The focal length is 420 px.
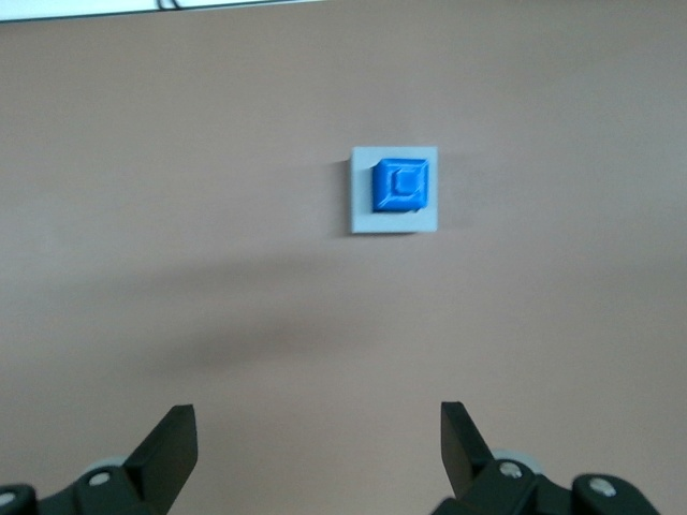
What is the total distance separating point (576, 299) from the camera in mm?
528

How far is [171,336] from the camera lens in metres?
0.50

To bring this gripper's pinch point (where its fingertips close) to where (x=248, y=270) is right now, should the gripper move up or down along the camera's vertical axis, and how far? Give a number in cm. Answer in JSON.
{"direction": "up", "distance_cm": 3.8}

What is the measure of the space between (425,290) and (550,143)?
24.2cm

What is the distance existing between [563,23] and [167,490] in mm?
619

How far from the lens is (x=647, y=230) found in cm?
52.8

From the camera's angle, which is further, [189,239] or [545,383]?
[545,383]

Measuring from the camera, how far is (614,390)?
537mm

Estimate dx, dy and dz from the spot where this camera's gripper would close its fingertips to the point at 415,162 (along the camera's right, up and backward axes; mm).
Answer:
(75, 145, -243)

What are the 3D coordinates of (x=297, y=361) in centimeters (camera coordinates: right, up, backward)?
(-6.2, -12.8, -51.3)

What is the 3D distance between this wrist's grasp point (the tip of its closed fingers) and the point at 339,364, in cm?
36.9

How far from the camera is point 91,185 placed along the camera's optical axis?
1.605 ft

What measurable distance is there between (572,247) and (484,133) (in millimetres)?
184

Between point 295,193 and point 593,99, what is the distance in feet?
1.28

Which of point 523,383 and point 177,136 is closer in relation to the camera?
point 177,136

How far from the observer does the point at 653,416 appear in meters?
0.54

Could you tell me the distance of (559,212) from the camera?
1.710 ft

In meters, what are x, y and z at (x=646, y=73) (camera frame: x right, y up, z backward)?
(0.377, 0.234, -0.517)

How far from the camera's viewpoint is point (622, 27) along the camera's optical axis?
0.51 m

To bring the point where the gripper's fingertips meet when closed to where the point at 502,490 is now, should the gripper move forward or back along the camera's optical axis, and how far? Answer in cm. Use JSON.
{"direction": "back", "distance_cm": 6.7}

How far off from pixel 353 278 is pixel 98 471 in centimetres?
42.0

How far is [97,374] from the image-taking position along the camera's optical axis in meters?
0.50

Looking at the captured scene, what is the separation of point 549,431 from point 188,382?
0.47m

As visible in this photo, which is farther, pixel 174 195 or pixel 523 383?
pixel 523 383

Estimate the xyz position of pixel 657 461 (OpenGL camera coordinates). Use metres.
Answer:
(0.411, -0.272, -0.546)
